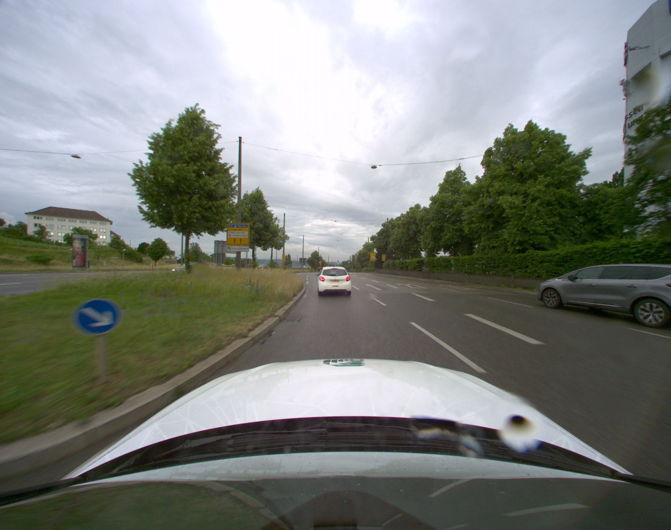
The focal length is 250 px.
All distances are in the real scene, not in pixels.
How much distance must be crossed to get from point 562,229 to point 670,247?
7748 millimetres

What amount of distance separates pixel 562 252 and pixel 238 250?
22.3 m

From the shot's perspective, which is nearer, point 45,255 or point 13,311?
point 13,311

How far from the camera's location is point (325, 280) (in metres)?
11.8

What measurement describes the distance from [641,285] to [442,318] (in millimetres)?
5240

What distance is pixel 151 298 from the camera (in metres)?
8.94

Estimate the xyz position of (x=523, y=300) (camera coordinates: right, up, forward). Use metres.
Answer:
(8.63, -1.71, 11.80)

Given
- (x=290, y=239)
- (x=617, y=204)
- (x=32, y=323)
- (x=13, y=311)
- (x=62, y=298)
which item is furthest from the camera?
(x=290, y=239)

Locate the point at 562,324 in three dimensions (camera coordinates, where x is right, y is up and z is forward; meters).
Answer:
(5.69, -1.54, 6.43)

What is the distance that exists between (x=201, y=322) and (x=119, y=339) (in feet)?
5.40

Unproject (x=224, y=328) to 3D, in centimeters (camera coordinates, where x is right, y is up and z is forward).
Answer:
(-250, -139, 541)

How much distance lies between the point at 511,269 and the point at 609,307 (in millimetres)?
11993

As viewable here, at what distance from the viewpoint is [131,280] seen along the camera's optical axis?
11067 mm

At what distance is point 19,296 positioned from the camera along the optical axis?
26.8 feet

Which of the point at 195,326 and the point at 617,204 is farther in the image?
the point at 617,204

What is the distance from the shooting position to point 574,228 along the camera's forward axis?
58.6 feet

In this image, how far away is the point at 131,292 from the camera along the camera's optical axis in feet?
31.4

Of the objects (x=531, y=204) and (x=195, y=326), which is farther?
(x=531, y=204)

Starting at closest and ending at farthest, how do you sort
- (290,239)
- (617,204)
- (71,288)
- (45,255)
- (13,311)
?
(13,311)
(71,288)
(617,204)
(290,239)
(45,255)

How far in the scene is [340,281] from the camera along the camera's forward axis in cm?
1193

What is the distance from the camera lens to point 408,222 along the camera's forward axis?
38.1 metres

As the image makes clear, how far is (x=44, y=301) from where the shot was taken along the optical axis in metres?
7.59

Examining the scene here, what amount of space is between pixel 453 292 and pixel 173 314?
45.0ft
